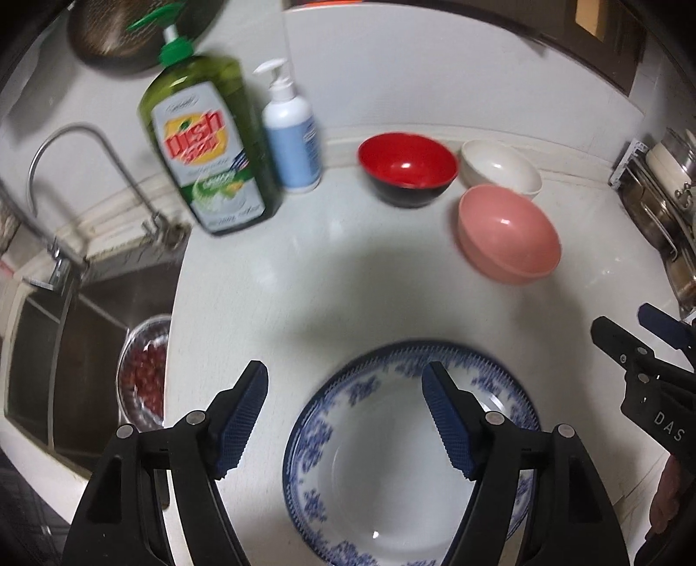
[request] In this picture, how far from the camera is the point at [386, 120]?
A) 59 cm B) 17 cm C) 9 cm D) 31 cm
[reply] D
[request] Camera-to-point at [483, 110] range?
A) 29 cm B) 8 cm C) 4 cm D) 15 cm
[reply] A
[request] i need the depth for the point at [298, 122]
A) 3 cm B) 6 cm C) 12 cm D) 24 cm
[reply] D
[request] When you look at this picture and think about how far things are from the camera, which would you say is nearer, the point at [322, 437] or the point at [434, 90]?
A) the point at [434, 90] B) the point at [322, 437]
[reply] B
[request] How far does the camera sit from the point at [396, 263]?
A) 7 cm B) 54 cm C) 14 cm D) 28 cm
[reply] D
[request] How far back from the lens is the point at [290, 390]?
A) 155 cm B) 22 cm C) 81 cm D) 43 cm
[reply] B
